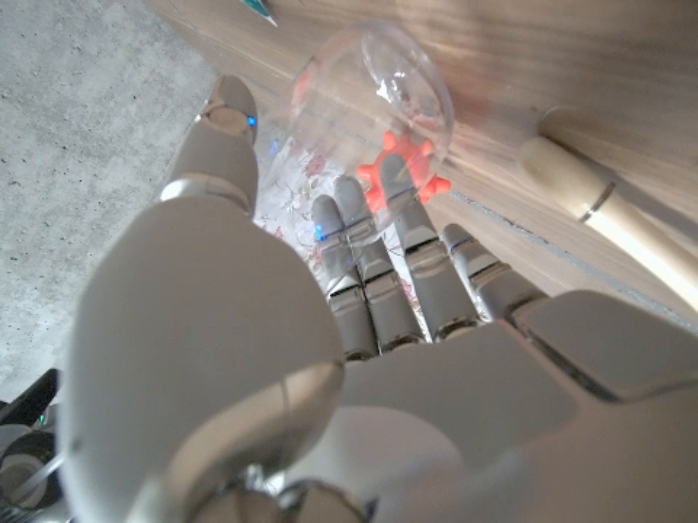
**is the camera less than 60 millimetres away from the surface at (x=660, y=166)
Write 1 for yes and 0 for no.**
0

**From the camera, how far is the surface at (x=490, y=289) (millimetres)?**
Around 111 millimetres

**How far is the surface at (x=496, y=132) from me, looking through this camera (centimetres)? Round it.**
Around 18 centimetres

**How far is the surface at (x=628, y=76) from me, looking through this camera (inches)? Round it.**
Around 4 inches

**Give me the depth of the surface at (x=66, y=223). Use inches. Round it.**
Around 27 inches

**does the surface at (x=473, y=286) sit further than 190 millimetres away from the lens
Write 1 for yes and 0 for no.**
0

